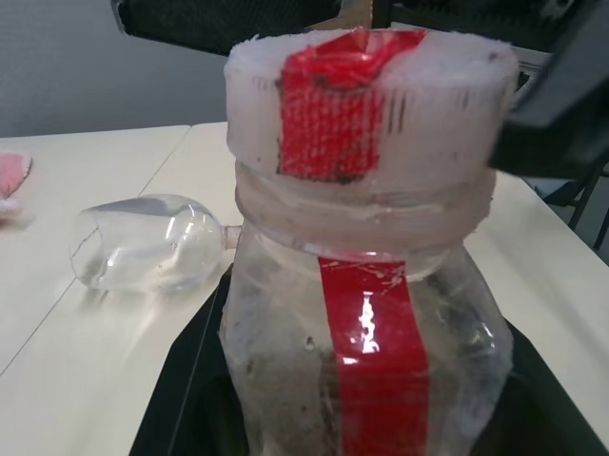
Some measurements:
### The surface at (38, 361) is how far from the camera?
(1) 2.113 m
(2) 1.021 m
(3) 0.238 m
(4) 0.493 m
3

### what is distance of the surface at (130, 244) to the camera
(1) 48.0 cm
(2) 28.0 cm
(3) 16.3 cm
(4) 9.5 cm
2

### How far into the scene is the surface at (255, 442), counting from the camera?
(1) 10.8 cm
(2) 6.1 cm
2

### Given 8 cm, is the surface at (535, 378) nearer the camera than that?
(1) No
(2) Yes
2

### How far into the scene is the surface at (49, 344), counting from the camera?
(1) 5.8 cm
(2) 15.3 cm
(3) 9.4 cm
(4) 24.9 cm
4

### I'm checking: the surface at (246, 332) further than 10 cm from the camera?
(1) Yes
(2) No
2

